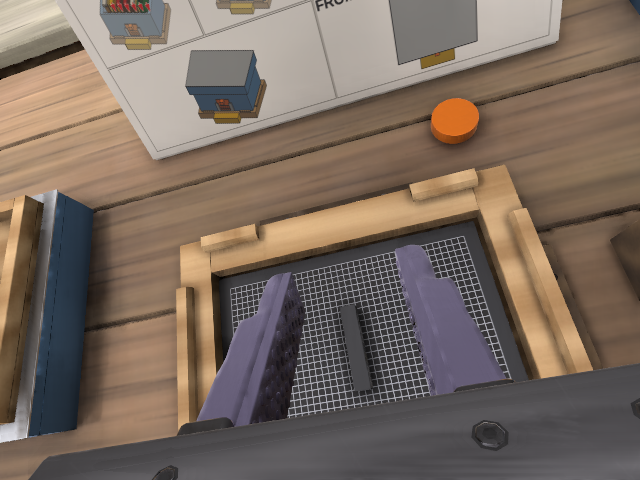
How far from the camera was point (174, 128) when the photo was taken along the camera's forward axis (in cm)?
39.2

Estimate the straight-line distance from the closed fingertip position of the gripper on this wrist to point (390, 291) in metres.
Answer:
0.148

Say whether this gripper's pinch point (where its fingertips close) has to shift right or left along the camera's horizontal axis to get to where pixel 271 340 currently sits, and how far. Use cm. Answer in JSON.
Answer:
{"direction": "left", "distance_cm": 2.6}

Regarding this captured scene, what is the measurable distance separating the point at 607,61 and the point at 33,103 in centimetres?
66.3

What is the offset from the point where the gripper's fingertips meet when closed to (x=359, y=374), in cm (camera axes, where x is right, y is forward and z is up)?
(1.6, 11.2, -7.7)

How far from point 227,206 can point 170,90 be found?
0.411ft

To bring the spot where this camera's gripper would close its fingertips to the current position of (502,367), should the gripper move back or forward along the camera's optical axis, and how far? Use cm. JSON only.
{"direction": "forward", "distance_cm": 10.5}

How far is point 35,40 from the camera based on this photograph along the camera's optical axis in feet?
1.841

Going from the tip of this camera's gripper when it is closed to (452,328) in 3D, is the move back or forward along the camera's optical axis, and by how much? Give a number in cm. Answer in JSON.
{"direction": "back", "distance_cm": 5.9}

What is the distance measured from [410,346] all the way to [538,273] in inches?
3.94

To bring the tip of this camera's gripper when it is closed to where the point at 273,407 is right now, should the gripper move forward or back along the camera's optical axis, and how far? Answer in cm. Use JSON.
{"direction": "back", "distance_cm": 5.3}

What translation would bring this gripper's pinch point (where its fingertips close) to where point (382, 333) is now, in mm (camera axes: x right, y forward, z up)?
(36, 131, -53)

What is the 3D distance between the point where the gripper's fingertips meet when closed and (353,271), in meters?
0.153

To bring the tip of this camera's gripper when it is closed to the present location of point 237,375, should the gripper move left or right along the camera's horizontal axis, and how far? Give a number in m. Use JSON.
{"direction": "left", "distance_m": 0.033}

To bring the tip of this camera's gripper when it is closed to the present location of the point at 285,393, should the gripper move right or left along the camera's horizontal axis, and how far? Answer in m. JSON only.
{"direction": "left", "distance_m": 0.021}

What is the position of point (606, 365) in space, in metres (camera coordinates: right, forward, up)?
(0.198, 0.260, -0.087)

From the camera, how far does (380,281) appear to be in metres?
0.296

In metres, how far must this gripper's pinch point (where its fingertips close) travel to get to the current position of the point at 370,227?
0.154

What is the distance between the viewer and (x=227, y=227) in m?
0.368

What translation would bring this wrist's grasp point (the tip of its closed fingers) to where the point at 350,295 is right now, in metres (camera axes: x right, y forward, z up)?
(0.013, 0.146, -0.027)
